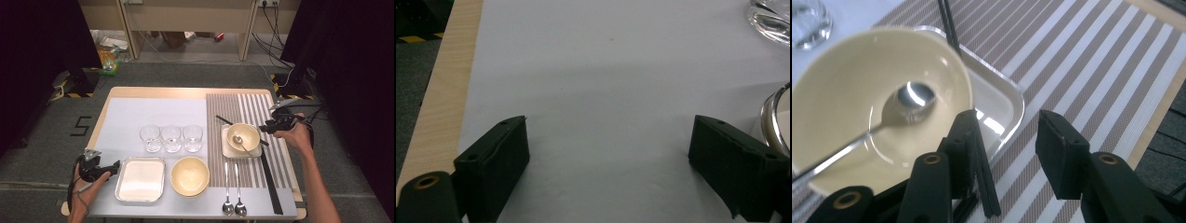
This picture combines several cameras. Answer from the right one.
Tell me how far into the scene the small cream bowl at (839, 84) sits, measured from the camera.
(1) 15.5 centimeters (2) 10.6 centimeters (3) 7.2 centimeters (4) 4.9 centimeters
1
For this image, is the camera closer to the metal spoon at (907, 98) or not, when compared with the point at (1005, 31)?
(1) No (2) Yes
2
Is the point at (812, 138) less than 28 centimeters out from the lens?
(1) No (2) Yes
2
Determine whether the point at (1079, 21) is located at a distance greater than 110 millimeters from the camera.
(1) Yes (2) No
1
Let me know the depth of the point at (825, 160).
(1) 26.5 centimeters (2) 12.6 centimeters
2
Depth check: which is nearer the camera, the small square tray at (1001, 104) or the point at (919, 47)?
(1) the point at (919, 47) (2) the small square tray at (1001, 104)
1
